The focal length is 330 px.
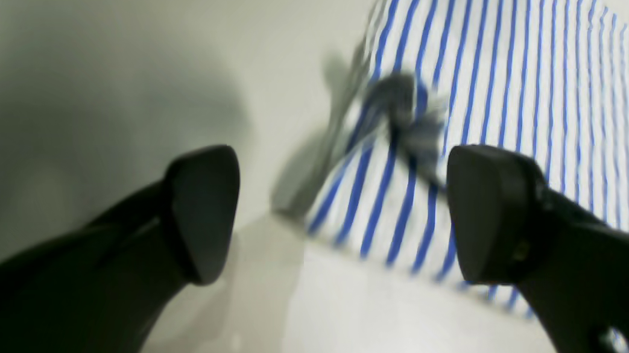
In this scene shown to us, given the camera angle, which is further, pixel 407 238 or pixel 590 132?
pixel 590 132

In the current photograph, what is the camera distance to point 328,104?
209 mm

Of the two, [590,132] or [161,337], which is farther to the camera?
[590,132]

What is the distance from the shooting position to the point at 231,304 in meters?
0.161

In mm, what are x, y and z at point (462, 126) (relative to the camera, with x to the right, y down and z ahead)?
(110, -37, 232)

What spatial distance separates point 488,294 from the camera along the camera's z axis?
7.82 inches

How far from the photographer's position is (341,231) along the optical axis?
186mm

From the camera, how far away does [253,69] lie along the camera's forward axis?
203mm

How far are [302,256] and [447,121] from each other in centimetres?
14.2

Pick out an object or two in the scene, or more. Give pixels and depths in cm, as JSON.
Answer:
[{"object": "shirt", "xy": [500, 74], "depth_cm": 26.2}]

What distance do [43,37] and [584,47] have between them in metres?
0.444

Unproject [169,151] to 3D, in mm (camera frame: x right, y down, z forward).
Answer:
(-73, -13, 175)

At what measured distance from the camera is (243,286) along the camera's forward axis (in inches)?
6.50

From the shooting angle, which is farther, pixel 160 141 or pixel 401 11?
pixel 401 11

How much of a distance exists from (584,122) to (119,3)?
1.219ft

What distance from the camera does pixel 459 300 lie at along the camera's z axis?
193mm

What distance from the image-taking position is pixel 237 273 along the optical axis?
16.6 centimetres

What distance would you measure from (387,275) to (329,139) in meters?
0.087
